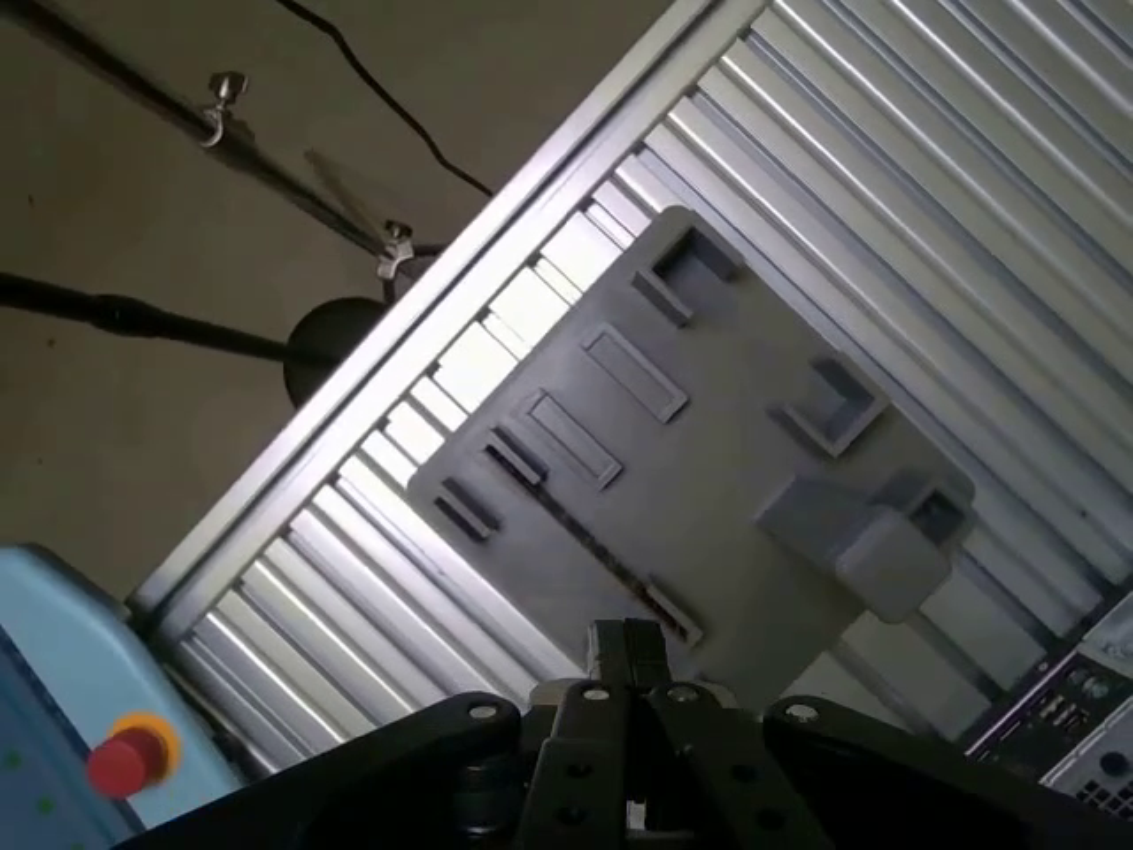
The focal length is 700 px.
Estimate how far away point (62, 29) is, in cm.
32.3
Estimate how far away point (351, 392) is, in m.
0.373
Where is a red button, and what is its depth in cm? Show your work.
Position in the image: (128, 762)
Edge pixels: (112, 738), (143, 788)
Span in pixels = √((143 − 112)² + (788 − 738)²) = 59 px
Real span ≈ 2.7 cm
Depth = focal length × real span / span in pixels = 700 × 2.7 / 59 = 32.0 cm
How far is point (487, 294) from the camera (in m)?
0.367
